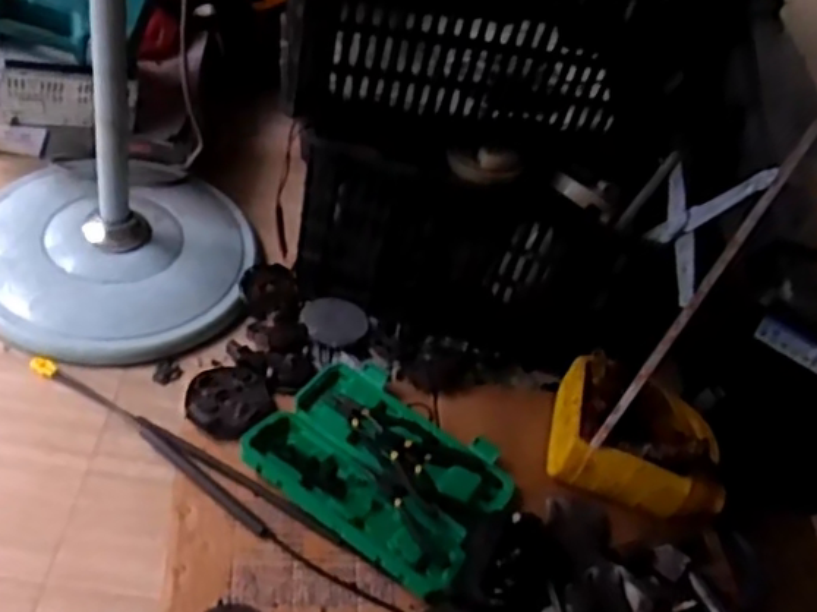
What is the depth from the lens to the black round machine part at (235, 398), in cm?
105.1
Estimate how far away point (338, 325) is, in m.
1.165
